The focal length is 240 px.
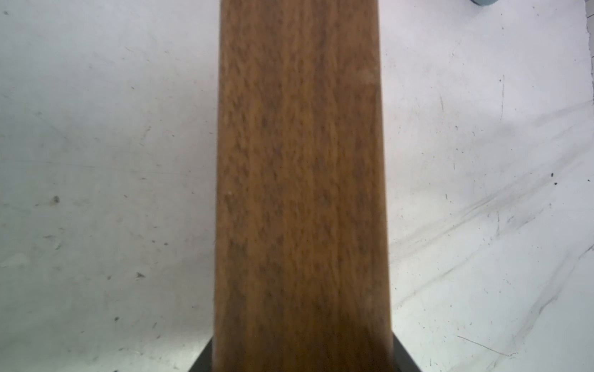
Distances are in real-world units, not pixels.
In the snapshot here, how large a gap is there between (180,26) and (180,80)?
0.102ft

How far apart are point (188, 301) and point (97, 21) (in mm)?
144

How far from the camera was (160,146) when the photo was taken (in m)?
0.132

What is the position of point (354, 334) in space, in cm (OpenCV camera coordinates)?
(1.5, 3.6, 6.2)

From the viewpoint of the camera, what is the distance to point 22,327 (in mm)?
104

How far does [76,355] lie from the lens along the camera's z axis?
0.362 feet

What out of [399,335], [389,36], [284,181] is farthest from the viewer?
[389,36]

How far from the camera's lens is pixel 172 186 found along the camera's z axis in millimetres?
133

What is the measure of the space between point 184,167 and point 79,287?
0.071 m

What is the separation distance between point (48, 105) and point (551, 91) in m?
0.531

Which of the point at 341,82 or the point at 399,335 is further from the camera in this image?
the point at 399,335

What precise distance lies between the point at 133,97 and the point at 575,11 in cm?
66.2

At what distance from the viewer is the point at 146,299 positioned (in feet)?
0.404

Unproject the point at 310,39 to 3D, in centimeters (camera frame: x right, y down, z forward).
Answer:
(0.4, -4.0, 7.2)

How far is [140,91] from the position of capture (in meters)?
0.131

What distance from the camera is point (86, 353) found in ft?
0.366

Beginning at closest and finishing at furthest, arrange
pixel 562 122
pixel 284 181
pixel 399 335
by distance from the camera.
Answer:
pixel 284 181, pixel 399 335, pixel 562 122

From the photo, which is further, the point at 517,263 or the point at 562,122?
the point at 562,122

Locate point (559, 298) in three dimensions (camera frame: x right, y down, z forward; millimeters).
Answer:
(327, 131, 288)

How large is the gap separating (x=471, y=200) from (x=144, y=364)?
0.937ft

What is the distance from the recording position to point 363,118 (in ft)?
0.233

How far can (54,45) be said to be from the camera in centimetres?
11.9

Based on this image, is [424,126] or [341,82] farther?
[424,126]
